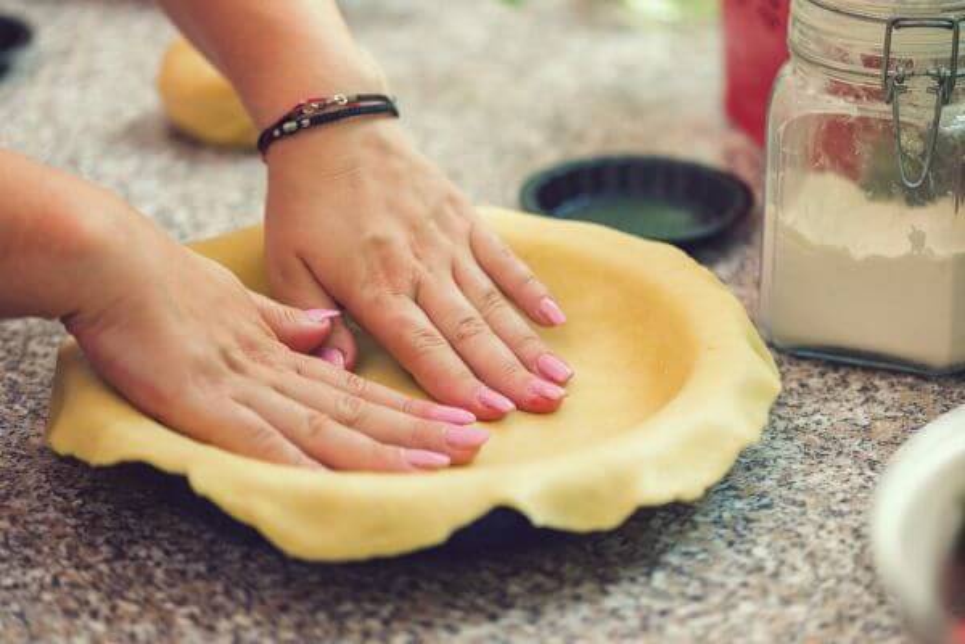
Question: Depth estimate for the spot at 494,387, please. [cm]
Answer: 91.4 centimetres

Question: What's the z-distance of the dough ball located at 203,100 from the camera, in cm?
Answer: 123.7 centimetres

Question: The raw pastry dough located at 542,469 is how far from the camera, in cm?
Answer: 78.6 centimetres

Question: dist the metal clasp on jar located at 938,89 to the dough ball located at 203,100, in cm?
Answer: 50.1 centimetres

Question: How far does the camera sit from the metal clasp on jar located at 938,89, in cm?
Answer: 89.0 centimetres

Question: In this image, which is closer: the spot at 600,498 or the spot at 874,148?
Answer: the spot at 600,498

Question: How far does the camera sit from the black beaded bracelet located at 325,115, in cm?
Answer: 96.1 centimetres

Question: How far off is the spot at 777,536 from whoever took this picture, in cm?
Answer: 85.0 centimetres

